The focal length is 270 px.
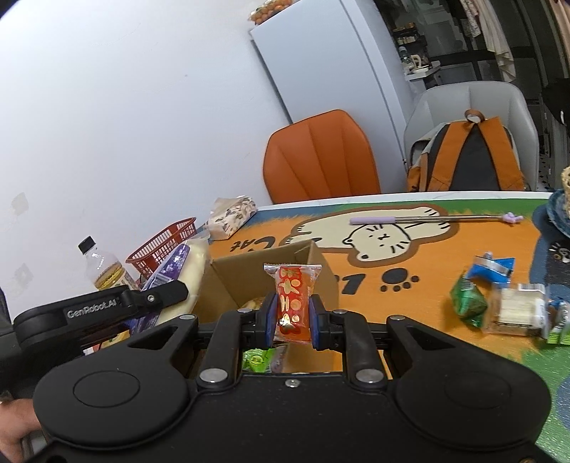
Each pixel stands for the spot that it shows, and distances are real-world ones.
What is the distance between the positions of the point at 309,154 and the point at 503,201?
875mm

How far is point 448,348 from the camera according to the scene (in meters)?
0.066

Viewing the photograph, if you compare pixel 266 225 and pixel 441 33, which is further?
pixel 441 33

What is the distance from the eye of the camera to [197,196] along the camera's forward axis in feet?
3.017

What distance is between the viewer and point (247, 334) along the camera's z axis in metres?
0.092

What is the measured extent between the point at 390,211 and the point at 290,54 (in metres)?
0.944

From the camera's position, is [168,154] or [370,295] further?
[168,154]

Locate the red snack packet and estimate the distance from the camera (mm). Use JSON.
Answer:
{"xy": [293, 301], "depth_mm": 139}

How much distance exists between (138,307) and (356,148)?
3.283 feet

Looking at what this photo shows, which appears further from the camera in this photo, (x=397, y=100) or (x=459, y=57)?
(x=459, y=57)

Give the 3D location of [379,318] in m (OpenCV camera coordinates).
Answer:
(0.104, 0.099, 0.293)

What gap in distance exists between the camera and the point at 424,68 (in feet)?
4.935

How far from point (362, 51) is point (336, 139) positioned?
396 mm

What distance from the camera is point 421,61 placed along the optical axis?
1649 millimetres

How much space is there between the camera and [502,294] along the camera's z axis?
8.11 inches

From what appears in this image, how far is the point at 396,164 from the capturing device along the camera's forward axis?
1.071 metres

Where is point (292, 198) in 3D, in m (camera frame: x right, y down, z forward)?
(0.001, -0.160, 1.158)

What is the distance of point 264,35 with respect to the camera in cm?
98.1
